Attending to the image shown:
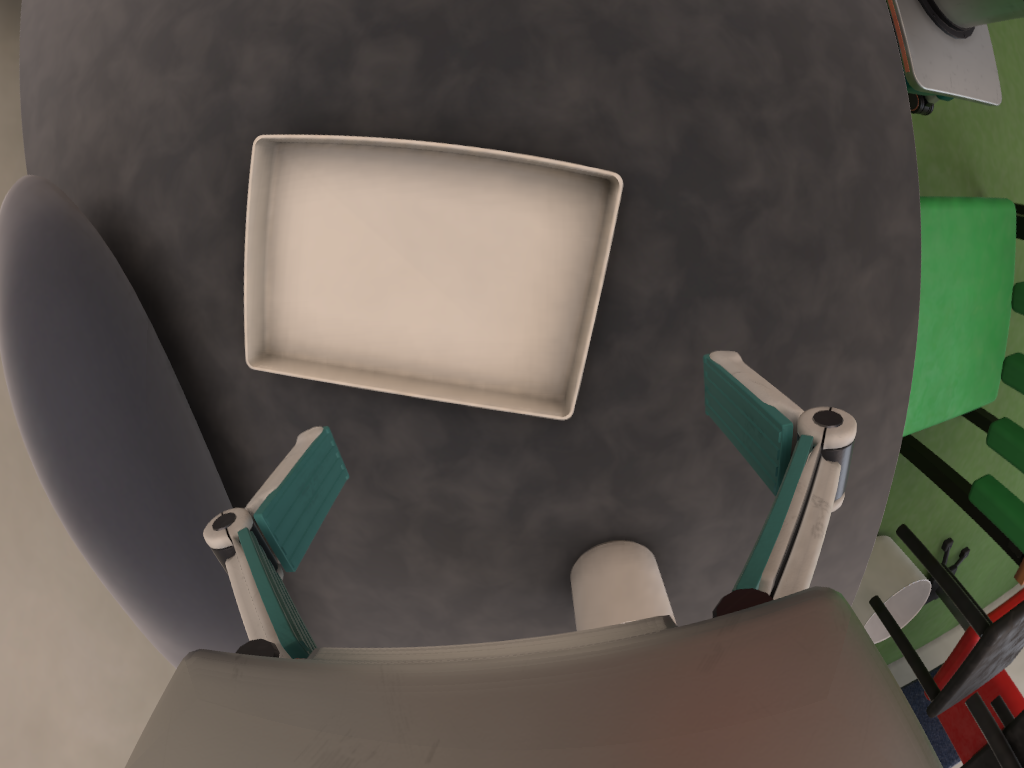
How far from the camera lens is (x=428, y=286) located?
337 millimetres

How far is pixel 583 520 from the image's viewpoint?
0.42 meters

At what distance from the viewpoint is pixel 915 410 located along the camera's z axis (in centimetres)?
70.9

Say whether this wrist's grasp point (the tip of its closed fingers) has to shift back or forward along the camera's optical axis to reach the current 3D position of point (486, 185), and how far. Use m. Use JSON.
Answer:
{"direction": "forward", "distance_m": 0.136}

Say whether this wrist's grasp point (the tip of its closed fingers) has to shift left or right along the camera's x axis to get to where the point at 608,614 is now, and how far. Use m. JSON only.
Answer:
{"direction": "right", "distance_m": 0.079}

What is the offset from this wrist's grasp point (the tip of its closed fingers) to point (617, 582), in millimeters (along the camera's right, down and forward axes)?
(92, 162, 206)

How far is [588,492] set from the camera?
1.347ft

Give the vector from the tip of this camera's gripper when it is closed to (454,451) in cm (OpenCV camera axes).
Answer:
(-5.1, 4.5, 22.3)

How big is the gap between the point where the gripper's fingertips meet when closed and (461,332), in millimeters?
190

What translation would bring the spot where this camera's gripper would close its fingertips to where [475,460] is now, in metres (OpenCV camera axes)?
(-0.033, 0.053, 0.226)

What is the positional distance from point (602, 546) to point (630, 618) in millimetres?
95

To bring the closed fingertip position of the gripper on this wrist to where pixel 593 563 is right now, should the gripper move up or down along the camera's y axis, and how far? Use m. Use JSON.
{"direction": "down", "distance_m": 0.156}

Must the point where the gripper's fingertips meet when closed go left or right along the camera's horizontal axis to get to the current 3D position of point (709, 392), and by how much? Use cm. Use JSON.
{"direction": "right", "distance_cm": 7.1}

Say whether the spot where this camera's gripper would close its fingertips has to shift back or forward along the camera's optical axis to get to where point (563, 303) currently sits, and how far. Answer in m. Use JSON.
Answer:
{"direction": "forward", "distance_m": 0.169}

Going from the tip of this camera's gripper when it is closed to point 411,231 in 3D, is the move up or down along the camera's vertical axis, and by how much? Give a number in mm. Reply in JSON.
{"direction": "up", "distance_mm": 124}

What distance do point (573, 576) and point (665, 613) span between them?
0.11 meters

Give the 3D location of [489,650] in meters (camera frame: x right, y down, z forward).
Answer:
(-0.003, 0.036, 0.055)

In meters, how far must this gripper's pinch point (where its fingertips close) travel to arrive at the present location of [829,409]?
0.11

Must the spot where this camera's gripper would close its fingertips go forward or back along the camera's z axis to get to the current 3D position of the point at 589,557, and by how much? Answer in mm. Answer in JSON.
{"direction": "forward", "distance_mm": 252}

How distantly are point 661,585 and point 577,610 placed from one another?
81 millimetres
